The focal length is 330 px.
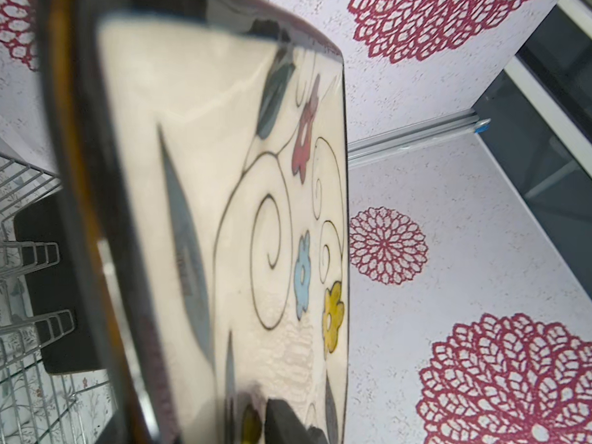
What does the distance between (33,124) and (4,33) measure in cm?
15.2

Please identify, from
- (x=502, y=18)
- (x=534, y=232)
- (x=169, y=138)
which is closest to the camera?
(x=169, y=138)

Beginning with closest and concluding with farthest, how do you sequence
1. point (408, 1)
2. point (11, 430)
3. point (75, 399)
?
point (11, 430), point (75, 399), point (408, 1)

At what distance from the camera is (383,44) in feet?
2.04

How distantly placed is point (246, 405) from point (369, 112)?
0.76 meters

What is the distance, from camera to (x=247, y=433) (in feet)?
0.28

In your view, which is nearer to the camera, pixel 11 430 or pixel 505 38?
pixel 11 430

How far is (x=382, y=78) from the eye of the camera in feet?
2.29

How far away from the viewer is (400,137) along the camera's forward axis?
2.907 ft

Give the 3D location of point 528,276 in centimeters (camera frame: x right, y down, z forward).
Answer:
(43.7, 10.3, 80.7)

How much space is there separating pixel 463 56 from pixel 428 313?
465 millimetres

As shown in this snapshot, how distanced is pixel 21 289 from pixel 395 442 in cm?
68.8

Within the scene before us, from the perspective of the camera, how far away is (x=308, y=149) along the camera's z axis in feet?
0.51

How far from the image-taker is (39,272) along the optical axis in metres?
0.35

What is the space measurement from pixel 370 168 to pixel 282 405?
829 millimetres

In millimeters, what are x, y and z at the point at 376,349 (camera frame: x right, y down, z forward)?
(149, 241, 728)

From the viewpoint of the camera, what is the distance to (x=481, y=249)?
0.82 metres

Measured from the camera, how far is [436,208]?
852mm

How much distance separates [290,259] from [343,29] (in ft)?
1.71

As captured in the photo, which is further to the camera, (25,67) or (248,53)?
(25,67)

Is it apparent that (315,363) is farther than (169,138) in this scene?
Yes

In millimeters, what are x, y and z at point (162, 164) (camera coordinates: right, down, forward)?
(-20, -8, 47)

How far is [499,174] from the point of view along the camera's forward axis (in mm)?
892
